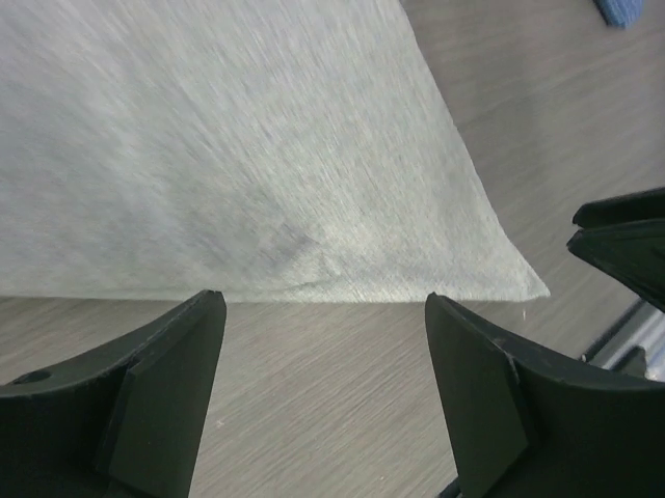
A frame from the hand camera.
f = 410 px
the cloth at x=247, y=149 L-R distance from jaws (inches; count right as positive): -1.7
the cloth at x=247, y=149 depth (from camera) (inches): 8.7
